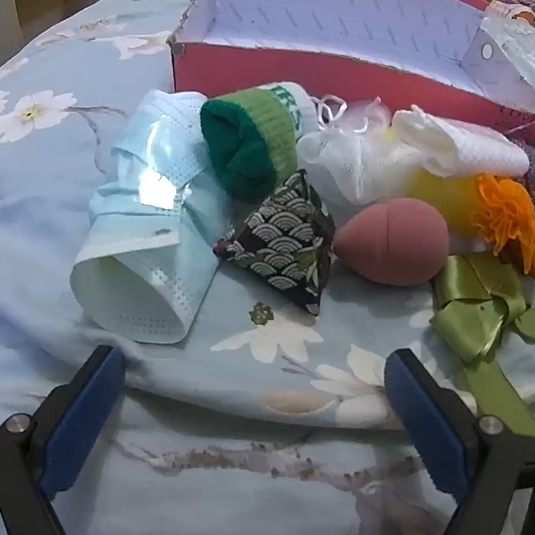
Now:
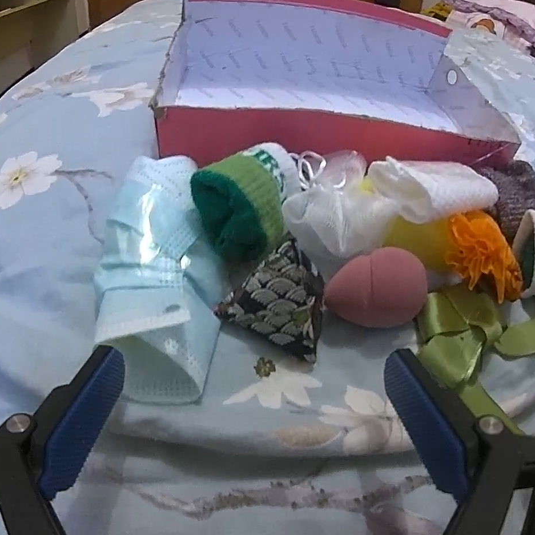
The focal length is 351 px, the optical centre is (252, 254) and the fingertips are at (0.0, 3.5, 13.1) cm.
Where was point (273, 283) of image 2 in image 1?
[278, 218]
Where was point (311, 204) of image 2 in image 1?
[327, 144]
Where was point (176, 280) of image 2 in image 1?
[174, 209]
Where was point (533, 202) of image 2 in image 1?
out of view
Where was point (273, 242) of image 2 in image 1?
[282, 178]
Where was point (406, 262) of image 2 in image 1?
[427, 217]
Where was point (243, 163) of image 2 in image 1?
[257, 95]
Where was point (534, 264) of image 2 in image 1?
out of view
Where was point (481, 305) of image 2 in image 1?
[505, 277]
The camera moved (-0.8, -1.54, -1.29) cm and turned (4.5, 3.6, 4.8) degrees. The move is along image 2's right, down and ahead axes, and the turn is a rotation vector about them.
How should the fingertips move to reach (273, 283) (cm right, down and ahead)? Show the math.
Match in image 1: (278, 218)
Lens distortion: small
Without the rotation = (278, 218) rotated by (-4.5, -3.6, -4.8) degrees = (254, 245)
Shift in y = 245 - 283 = -38 px
Pixels from centre = 245 - 254 = -9 px
Depth = (focal length * move down - pixels from centre * move ahead) / shift = (351 * (-1.54) - (-9) * (-1.29)) / (-38) = (-540.54 - 11.61) / (-38) = -552.15 / (-38) = 14.5 cm
Right of the camera = (x - centre x) * depth / focal length = (273 - 252) * 14.5 / 351 = 0.9 cm
Down from the camera = (y - centre y) * depth / focal length = (283 - 254) * 14.5 / 351 = 1.2 cm
From the fingertips = (right, down, depth) - fingertips = (0.9, 1.2, 14.5) - (0.0, 3.5, 13.1) = (0.9, -2.3, 1.4) cm
Between the fingers? no
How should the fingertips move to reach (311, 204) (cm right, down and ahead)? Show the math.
Match in image 1: (327, 144)
Lens distortion: too large to triangulate
Estimated depth: about 16.9 cm
Right of the camera = (x - centre x) * depth / focal length = (311 - 252) * 16.9 / 351 = 2.8 cm
Down from the camera = (y - centre y) * depth / focal length = (204 - 254) * 16.9 / 351 = -2.4 cm
From the fingertips = (right, down, depth) - fingertips = (2.8, -2.4, 16.9) - (0.0, 3.5, 13.1) = (2.8, -5.9, 3.8) cm
Between the fingers? no
